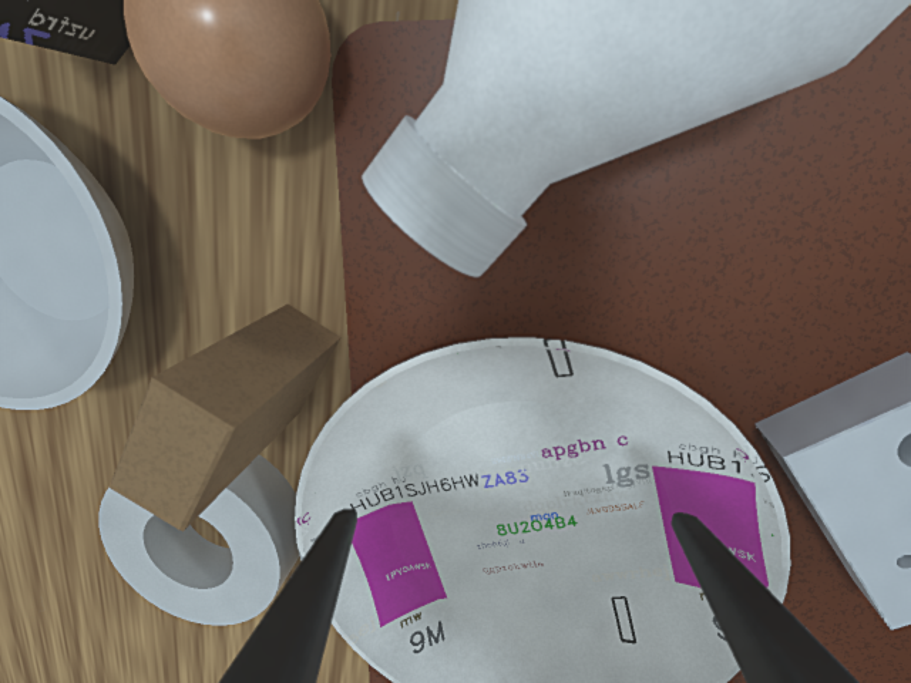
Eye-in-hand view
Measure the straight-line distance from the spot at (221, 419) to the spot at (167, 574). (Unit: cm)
Roughly 10.9 centimetres.
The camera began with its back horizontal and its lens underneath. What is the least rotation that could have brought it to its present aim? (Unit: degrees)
Roughly 21°.
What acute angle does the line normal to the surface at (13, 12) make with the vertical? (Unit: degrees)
Roughly 90°.
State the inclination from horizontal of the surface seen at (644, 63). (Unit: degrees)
Roughly 39°.
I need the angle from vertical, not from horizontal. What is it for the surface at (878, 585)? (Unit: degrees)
Roughly 90°.
